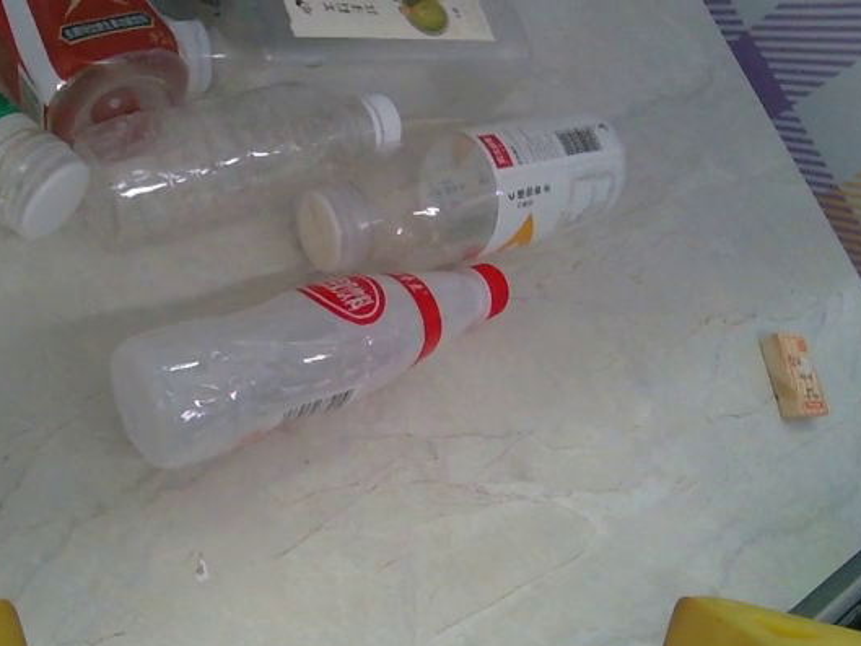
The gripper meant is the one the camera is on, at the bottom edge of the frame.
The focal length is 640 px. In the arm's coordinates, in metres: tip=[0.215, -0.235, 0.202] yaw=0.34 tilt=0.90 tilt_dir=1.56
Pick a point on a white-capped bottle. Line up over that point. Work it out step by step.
White-capped bottle: pixel (469, 194)
Going straight down, the gripper lands at: (156, 641)
Error right in the picture ≈ 0.118 m
Error up in the picture ≈ 0.199 m
Picture right, in the arm's axes = (cos(yaw), sin(yaw)) = (cos(0.34), sin(0.34)) = (0.943, 0.333)
Picture up, in the arm's axes = (-sin(yaw), cos(yaw)) = (-0.333, 0.943)
Move = error right × picture right + error up × picture up = 0.118 × (0.943, 0.333) + 0.199 × (-0.333, 0.943) = (0.045, 0.227) m
New position = tip + move = (0.215, -0.235) + (0.045, 0.227) = (0.260, -0.008) m
Length of the move = √(0.045² + 0.227²) = 0.231 m
Lined up before the move (within 0.02 m)? 0.231 ≥ 0.02, so no
